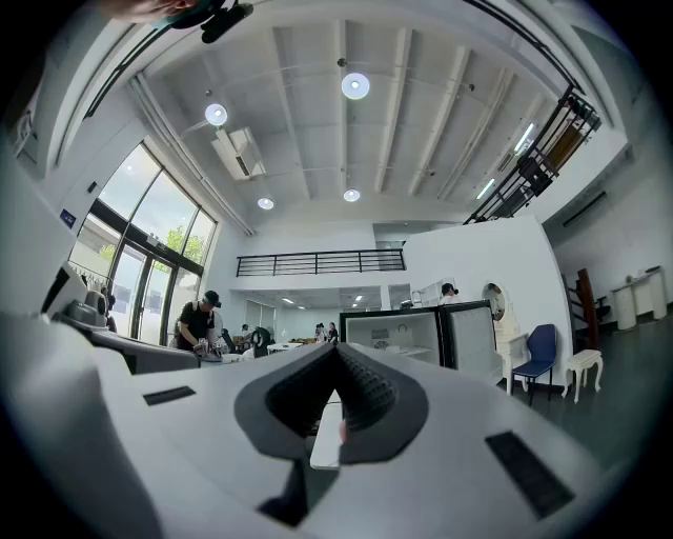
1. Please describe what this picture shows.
A fisheye view shows a gripper in the foreground of a bright, high-ceilinged white room with tall windows, a railed upper level, furniture and several people.
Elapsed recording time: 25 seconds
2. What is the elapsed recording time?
The elapsed recording time is 25 seconds.
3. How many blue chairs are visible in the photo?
One blue chair
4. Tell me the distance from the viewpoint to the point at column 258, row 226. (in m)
Roughly 5.77 m.
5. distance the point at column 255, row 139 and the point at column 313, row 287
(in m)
Roughly 4.68 m.
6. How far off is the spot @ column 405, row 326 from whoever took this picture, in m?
Roughly 0.76 m.
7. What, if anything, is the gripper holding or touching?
The gripper does not appear to be holding anything.
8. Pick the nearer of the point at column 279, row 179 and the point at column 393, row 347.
The point at column 393, row 347.
